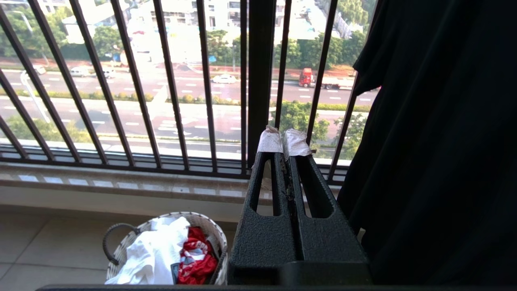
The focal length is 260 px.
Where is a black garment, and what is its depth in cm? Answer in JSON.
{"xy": [428, 194], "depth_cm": 37.1}
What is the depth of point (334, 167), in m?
1.24
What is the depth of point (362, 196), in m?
0.50
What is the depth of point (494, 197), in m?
0.29
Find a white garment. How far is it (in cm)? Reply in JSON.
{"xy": [153, 251], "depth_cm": 53.3}
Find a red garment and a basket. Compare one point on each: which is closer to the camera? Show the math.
Red garment: pixel (198, 264), depth ≈ 58.0 cm
Basket: pixel (198, 220), depth ≈ 69.3 cm
Depths: 58.0 < 69.3
Answer: red garment
